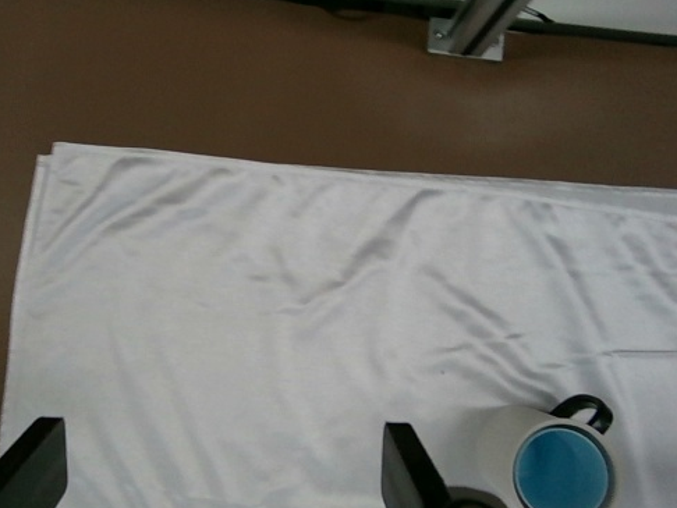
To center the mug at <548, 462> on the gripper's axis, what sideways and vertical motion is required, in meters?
0.271 meters to the right, 0.164 meters down
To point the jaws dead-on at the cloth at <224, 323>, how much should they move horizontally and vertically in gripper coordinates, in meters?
0.025 meters to the left, 0.055 meters down
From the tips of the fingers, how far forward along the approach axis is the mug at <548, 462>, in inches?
12.1 inches
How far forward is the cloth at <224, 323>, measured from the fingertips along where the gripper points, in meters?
0.385 meters
